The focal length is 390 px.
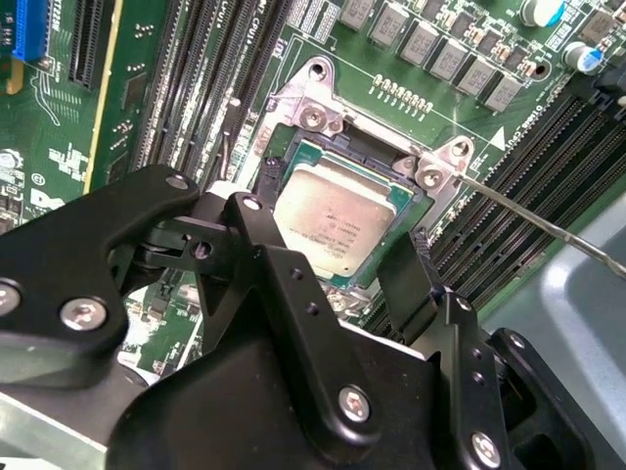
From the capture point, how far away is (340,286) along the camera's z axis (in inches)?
6.60

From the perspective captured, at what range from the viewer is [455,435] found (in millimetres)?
70

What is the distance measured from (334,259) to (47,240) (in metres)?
0.105

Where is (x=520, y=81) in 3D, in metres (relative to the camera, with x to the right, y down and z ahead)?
(0.066, -0.048, 0.122)

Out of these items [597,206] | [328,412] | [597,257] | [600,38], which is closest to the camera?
[328,412]

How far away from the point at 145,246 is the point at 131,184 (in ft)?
0.053

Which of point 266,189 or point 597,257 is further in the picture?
point 266,189

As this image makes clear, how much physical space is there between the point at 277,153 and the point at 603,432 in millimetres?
137

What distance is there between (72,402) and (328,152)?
103mm

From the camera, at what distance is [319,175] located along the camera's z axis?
0.138 meters

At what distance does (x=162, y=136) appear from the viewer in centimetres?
13.7

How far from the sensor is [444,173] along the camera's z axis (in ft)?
0.444

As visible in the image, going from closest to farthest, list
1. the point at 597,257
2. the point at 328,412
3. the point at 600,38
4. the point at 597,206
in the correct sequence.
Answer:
the point at 328,412
the point at 597,257
the point at 600,38
the point at 597,206

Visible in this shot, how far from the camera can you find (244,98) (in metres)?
0.130

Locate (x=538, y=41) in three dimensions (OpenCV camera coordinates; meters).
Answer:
(0.068, -0.057, 0.115)

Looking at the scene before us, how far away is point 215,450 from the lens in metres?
0.055

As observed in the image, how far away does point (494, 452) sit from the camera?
7.0cm

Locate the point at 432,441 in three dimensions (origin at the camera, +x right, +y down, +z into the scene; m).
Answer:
(0.023, 0.040, 0.074)

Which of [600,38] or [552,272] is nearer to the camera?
[600,38]

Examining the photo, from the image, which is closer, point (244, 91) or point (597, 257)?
point (597, 257)

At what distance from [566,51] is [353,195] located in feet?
0.257

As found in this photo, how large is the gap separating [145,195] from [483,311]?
0.150 metres

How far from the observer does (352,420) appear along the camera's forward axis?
0.061 meters
